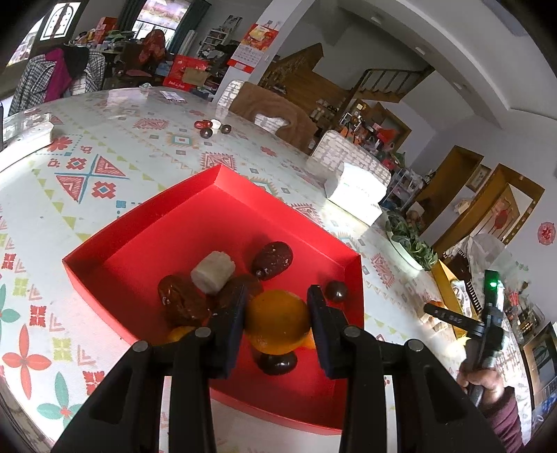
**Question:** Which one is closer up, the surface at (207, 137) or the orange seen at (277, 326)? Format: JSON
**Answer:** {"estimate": "orange seen at (277, 326)"}

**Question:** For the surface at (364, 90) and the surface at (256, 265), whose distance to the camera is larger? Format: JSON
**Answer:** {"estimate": "surface at (364, 90)"}

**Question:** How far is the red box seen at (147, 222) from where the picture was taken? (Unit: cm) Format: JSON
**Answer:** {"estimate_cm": 17.4}

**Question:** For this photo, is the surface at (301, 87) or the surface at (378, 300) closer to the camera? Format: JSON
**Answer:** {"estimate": "surface at (378, 300)"}

